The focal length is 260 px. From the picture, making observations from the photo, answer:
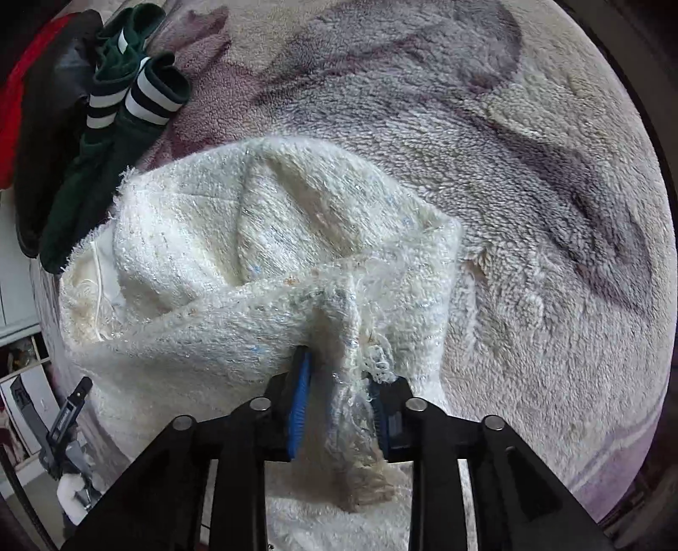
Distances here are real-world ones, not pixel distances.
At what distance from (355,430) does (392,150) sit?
0.163 m

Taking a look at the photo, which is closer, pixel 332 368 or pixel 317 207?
pixel 332 368

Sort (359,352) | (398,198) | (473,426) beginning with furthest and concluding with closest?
(398,198)
(359,352)
(473,426)

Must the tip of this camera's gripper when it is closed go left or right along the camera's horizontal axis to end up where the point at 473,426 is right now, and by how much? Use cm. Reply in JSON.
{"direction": "right", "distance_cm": 4.3}

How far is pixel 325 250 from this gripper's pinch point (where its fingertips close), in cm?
6.9

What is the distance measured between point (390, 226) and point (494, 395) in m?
0.147

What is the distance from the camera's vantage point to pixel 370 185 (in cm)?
15.5

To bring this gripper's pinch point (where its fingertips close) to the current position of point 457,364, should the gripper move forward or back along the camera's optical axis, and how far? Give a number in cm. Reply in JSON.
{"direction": "forward", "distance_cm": 3.6}

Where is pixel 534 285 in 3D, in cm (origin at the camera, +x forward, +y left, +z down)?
(14.1, -13.6, 0.1)

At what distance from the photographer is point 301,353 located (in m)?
0.110

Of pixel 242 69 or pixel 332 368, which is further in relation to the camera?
pixel 242 69

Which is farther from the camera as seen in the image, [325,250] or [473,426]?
[325,250]

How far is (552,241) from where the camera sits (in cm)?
13.2

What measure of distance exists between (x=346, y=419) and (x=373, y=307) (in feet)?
0.162

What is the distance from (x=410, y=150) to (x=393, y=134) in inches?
0.66

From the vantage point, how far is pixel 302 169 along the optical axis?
157mm

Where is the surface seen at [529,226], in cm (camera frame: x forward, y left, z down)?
(13.5, -12.8, -3.8)

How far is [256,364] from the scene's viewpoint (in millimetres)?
125

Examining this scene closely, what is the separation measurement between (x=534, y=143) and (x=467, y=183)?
0.066m

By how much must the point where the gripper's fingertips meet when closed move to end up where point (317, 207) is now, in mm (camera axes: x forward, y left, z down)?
(30, 12, -84)

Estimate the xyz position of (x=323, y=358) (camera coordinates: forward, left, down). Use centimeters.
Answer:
(11.0, 0.5, 3.2)

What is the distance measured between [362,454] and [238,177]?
0.183 meters

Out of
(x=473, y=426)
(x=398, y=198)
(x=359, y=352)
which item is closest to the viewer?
(x=473, y=426)

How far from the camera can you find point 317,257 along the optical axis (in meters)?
0.168

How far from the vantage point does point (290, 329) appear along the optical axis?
4.64 inches

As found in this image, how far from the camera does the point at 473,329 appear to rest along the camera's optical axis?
0.521 feet

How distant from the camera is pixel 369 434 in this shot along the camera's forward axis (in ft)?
0.294
